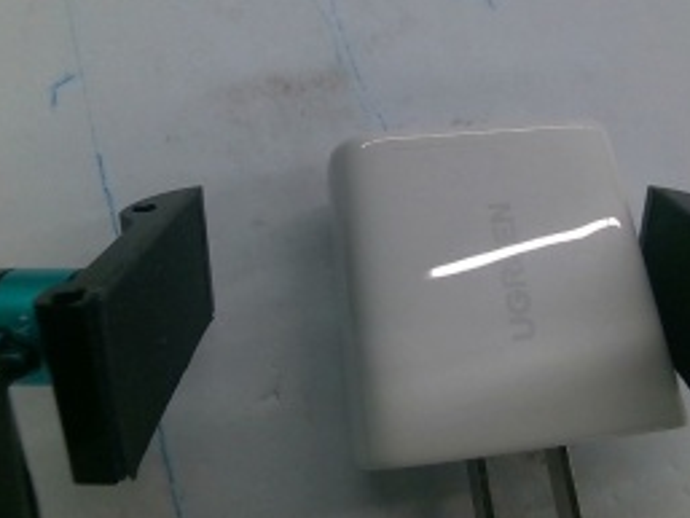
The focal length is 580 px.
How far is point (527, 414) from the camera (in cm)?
7.6
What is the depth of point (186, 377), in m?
0.101
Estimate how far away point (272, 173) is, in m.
0.116
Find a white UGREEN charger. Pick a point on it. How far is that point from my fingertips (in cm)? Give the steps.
Where the fingertips would meet: at (423, 250), depth ≈ 11.2 cm
White UGREEN charger: at (506, 358), depth ≈ 7.8 cm
Ahead = object depth − fingertip depth = 7.8 − 11.2 = -3.4 cm
Right of the fingertips ≈ 0.8 cm
Down from the fingertips ≈ 1.3 cm
Distance = √(ahead² + right² + down²) = √((-3.4)² + 0.8² + 1.3²) = 3.7 cm
